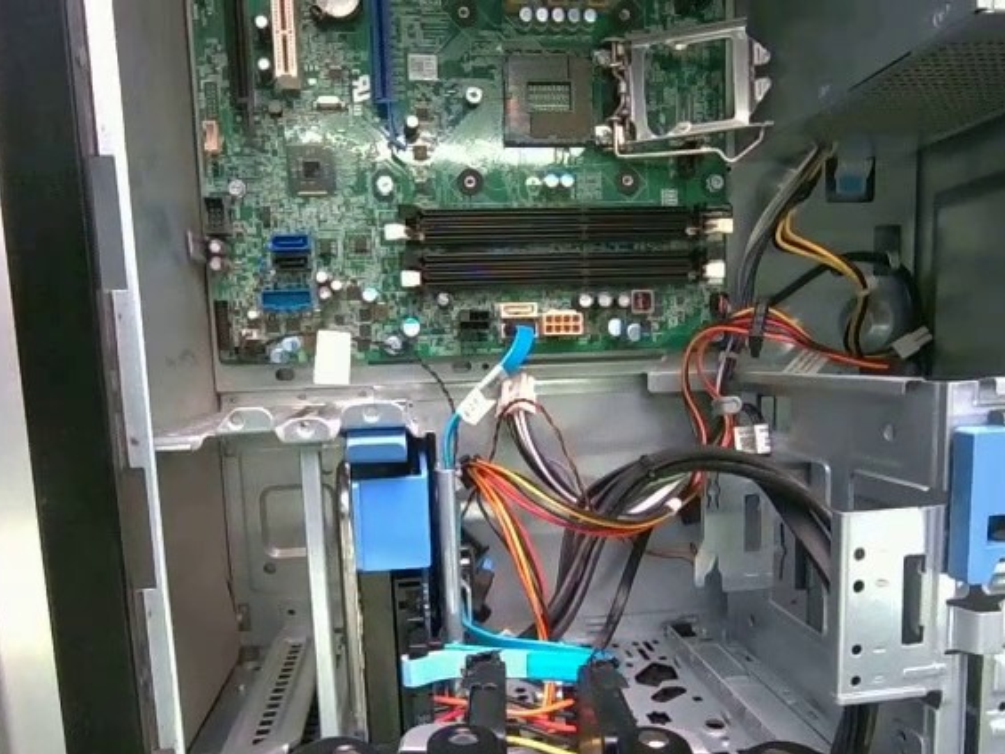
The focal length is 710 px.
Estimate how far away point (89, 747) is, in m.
0.178
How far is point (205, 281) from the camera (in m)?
0.323
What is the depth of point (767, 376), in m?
0.304
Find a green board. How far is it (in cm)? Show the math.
Location: (306, 160)
Endpoints: (203, 181), (724, 181)
Size in the image = 724 - 203 = 521 px
True size ≈ 24.4 cm
Depth = focal length · true size / size in the image = 710 · 24.4 / 521 = 33.3 cm
